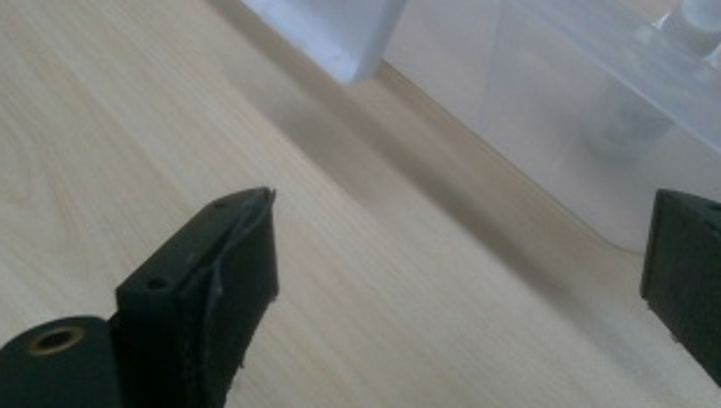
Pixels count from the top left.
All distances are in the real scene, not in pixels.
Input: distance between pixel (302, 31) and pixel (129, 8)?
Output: Looks like 12.8 centimeters.
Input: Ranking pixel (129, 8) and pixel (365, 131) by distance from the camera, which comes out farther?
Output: Pixel (129, 8) sits farther back.
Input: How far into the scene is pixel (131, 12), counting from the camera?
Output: It's 25.1 centimeters away.
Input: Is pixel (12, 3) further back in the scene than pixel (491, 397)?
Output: yes
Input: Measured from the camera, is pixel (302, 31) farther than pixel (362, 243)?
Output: no
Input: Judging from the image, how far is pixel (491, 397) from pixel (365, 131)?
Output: approx 11.6 centimeters
